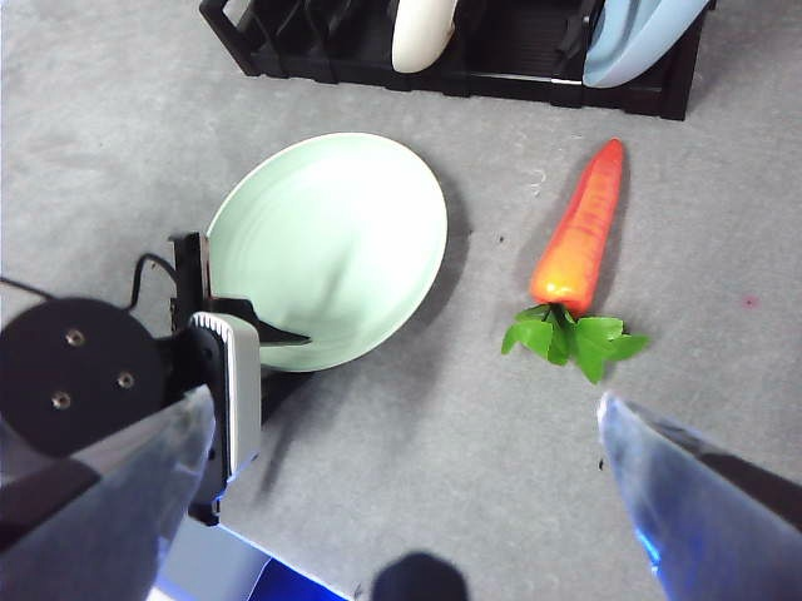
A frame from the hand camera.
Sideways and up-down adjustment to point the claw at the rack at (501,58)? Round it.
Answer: Right by 0.08 meters; up by 0.09 meters
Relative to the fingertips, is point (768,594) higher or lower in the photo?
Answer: Lower
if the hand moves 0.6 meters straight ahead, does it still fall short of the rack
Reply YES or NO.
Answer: NO
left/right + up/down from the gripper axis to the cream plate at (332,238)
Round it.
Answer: Left by 0.06 meters; down by 0.05 meters
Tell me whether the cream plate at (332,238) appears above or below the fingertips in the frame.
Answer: Above
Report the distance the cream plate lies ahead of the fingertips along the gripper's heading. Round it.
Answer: 0.32 meters
